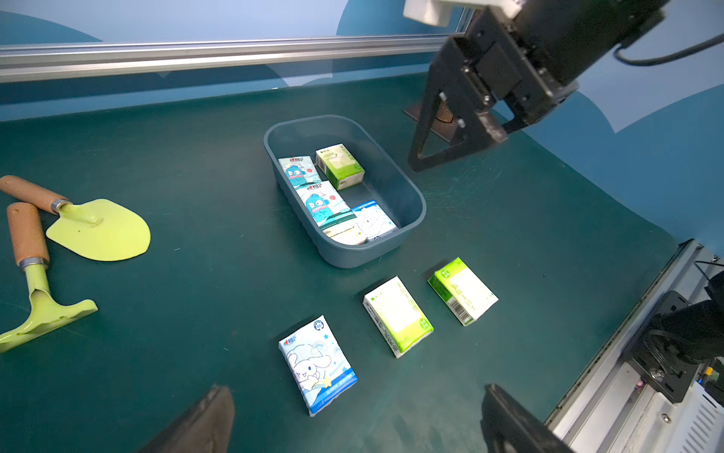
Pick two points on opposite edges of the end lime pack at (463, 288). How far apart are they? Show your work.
True size ≈ 5.3 cm
Opposite edges: (446, 304), (477, 276)
Size in pixels = √((477 − 446)² + (304 − 276)²) = 42 px
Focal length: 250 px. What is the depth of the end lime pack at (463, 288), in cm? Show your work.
Depth = focal length × true size / size in pixels = 250 × 5.3 / 42 = 31.5 cm
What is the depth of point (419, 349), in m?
0.295
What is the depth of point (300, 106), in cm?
51.6
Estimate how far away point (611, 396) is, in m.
0.300
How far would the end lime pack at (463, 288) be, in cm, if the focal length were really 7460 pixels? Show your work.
Depth = focal length × true size / size in pixels = 7460 × 5.3 / 42 = 941.4 cm
